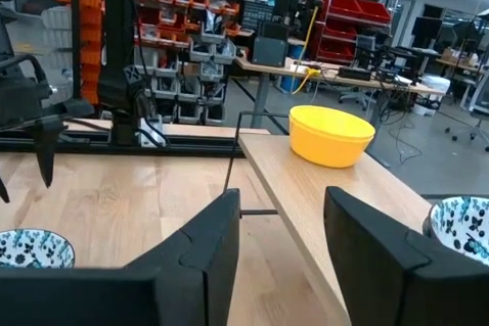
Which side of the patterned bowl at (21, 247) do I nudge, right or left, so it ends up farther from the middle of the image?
Right.
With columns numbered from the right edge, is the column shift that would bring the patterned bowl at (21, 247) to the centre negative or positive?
Negative.
